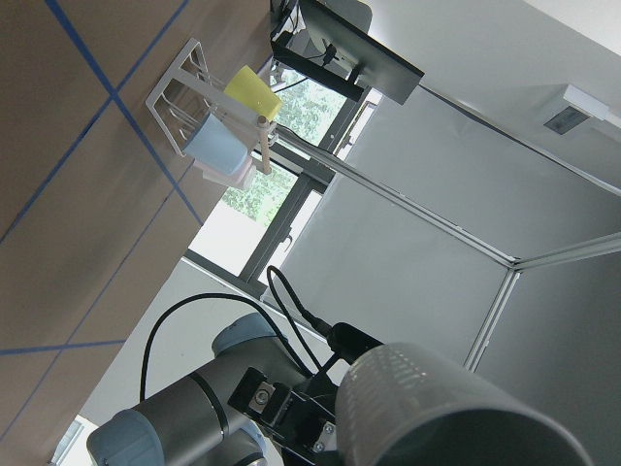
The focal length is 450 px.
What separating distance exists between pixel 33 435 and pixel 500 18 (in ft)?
8.072

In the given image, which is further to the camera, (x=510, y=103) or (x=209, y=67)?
(x=510, y=103)

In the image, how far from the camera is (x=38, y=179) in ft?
1.795

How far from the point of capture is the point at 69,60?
0.489 m

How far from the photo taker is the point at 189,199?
1125 mm

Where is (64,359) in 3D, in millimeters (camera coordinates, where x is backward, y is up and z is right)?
(-930, -256, -509)

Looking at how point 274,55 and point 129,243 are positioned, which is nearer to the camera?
point 129,243

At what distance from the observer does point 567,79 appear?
7.582ft

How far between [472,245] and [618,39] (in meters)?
1.421

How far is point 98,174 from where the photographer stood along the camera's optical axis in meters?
0.668

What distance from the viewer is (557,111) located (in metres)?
2.444

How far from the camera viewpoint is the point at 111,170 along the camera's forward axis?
695 mm

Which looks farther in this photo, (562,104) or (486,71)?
(486,71)

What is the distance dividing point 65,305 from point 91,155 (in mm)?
321

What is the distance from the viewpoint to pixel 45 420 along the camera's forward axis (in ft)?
3.318

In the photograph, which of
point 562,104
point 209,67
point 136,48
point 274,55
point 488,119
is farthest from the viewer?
point 488,119

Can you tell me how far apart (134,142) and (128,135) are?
29 millimetres

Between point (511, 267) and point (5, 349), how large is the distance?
1.311 metres

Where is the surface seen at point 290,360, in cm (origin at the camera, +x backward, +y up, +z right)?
(-51.6, -14.3, -2.3)

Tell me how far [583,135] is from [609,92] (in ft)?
1.275

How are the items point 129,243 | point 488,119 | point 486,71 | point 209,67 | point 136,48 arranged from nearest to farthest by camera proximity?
point 136,48 → point 209,67 → point 129,243 → point 486,71 → point 488,119

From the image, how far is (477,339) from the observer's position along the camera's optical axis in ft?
4.495

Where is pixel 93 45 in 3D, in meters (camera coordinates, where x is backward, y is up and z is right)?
(-0.511, 0.216, -0.247)
